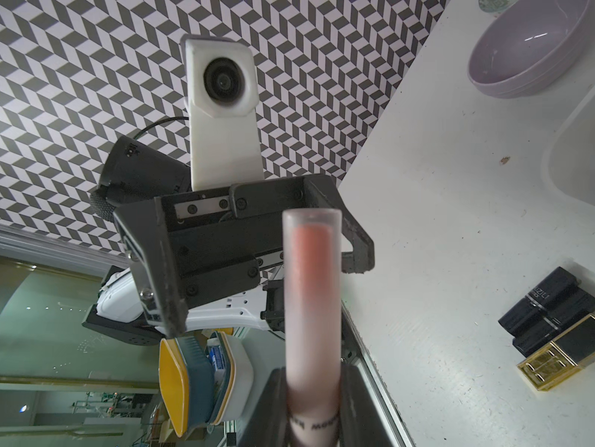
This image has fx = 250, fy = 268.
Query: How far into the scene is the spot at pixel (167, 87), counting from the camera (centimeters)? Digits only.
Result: 49.3
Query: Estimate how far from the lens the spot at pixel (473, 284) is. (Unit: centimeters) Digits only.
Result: 30.2
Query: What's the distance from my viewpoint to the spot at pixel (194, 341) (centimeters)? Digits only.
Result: 60.5
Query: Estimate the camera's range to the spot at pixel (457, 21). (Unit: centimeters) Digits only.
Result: 47.5
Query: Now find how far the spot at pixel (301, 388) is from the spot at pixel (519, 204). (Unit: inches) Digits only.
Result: 13.6
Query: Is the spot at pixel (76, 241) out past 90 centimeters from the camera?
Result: no
